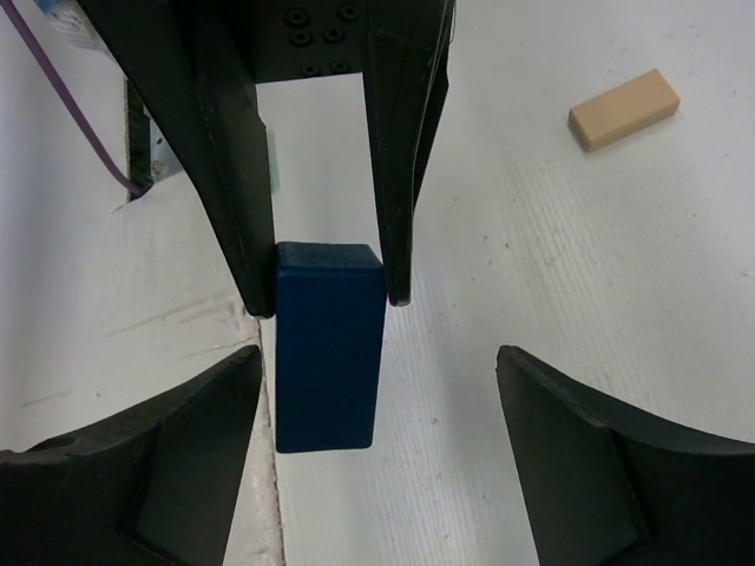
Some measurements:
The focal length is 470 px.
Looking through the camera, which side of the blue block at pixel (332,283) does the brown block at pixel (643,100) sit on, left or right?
right
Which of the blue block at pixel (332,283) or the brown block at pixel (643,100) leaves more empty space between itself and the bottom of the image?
the brown block
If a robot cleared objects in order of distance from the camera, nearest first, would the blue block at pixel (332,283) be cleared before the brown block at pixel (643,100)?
yes
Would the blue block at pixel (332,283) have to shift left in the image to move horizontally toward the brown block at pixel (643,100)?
no
